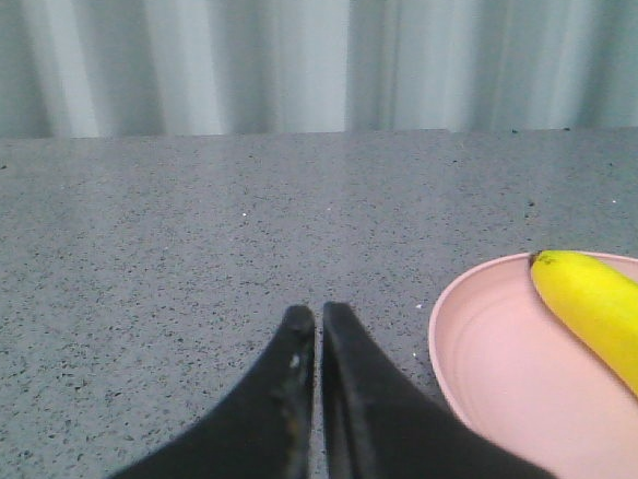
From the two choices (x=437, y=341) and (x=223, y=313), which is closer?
(x=437, y=341)

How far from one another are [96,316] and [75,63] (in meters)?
0.409

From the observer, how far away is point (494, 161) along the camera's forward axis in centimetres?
56.9

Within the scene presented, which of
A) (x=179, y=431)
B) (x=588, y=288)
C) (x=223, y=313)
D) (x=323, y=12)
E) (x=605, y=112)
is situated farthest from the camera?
(x=605, y=112)

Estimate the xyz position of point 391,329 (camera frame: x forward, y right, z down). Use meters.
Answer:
(0.332, 0.044, 0.055)

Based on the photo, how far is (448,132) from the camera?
0.649 metres

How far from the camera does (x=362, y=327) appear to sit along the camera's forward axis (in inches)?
3.94

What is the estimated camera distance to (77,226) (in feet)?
1.464

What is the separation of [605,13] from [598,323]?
1.532 ft

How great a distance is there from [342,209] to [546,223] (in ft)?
0.559

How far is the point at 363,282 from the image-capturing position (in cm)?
37.6

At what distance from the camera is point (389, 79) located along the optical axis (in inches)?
25.33

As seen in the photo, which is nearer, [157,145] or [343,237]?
[343,237]

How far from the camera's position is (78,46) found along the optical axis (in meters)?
0.619

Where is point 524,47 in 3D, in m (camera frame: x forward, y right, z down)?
(0.623, 0.239, -0.223)

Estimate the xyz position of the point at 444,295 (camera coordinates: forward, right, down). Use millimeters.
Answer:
(313, 72, 32)

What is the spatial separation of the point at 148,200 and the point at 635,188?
0.452m

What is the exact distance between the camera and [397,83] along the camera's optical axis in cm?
64.6

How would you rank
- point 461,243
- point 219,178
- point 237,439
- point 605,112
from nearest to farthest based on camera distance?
point 237,439
point 461,243
point 219,178
point 605,112

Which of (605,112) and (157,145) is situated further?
(605,112)

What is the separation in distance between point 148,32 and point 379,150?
29.9 centimetres

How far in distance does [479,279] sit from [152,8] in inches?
19.01

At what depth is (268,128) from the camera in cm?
67.5
